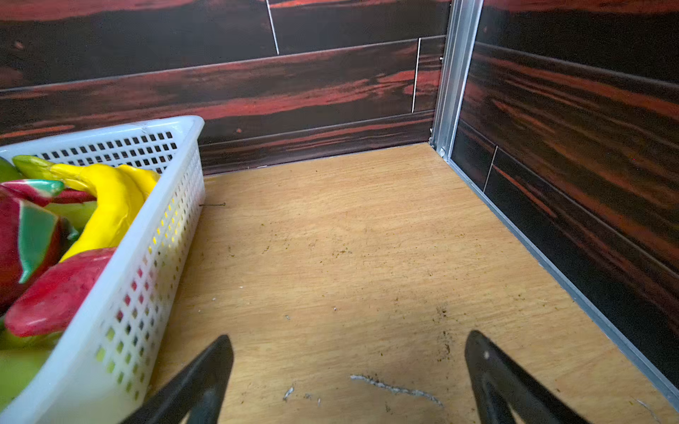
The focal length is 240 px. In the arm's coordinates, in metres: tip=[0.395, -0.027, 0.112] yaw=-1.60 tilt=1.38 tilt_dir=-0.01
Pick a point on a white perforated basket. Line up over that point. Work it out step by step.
White perforated basket: at (88, 386)
Spot straight below the gripper: (356, 422)
Gap right in the image ≈ -0.127 m
Gap up in the image ≈ -0.001 m
Image right, in the arm's axes = (cos(yaw), sin(yaw)) = (cos(-1.60), sin(-1.60)) = (-0.029, -1.000)
Image up, in the arm's axes = (-sin(yaw), cos(yaw)) = (1.000, -0.029)
Move = gap right · image right + gap up · image up = -0.127 · (-0.029, -1.000) + (-0.001) · (1.000, -0.029) = (0.003, 0.127) m
Target = tip + move = (0.395, -0.027) + (0.003, 0.127) = (0.398, 0.100) m
Distance to move = √(0.003² + 0.127²) = 0.127 m
Lined up to begin with (within 0.02 m)? 0.127 ≥ 0.02, so no
